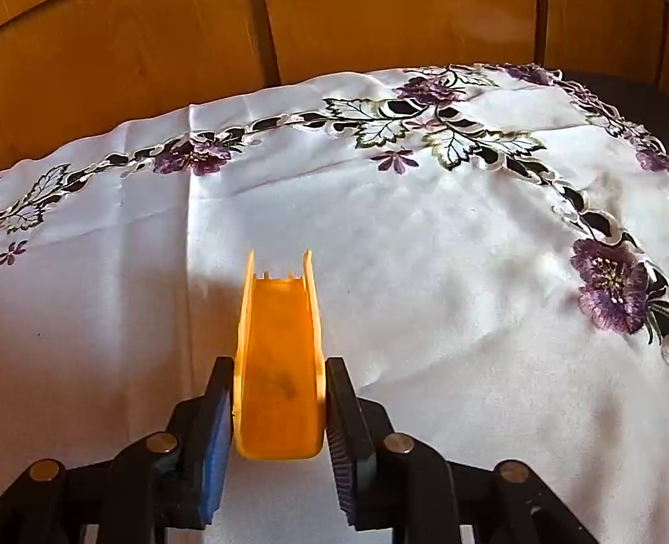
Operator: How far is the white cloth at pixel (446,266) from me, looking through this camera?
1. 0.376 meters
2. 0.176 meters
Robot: 2
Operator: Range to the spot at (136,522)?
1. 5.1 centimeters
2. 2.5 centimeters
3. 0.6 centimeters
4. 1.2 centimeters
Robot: 1
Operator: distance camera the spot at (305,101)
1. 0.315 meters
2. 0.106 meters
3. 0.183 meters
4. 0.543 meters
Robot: 1
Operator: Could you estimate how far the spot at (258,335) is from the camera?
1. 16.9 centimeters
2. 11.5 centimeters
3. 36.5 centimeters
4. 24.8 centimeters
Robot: 2
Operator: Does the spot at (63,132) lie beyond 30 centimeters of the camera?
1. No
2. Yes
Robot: 2
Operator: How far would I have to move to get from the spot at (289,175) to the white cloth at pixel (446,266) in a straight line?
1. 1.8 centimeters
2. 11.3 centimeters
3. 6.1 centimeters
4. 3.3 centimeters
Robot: 2
